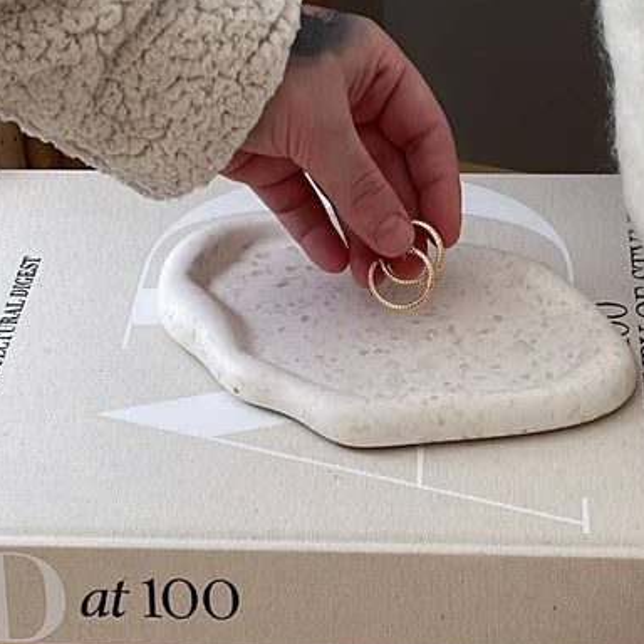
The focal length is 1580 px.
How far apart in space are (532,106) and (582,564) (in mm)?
638

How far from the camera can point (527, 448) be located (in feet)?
1.57

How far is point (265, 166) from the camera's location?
1.72 ft

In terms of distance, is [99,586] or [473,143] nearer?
[99,586]

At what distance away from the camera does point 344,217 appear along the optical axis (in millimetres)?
502

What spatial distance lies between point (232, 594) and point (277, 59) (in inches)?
6.1

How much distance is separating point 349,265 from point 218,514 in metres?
0.13

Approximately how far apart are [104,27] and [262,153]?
8 cm

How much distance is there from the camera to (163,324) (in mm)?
530

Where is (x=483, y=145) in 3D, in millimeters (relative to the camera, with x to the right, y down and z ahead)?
(111, -122, 1082)

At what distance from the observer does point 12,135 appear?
0.67 m

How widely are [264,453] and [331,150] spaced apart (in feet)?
0.31

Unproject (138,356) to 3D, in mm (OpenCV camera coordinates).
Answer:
(-60, 11, 518)

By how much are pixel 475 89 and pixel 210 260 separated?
0.53 meters

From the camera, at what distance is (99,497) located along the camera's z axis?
1.51 feet

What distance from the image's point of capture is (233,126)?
46cm

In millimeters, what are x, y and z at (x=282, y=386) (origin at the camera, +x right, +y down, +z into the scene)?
(-12, 20, 486)

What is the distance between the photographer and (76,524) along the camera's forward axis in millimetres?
453

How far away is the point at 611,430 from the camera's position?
486mm

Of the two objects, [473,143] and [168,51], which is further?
[473,143]
